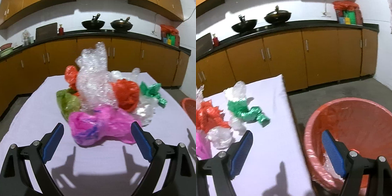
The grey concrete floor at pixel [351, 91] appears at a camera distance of 122 cm.
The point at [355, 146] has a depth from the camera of 35 cm.
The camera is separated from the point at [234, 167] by 6 cm.
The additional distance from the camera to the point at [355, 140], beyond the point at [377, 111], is 7 cm.
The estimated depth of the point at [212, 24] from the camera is 102 cm.
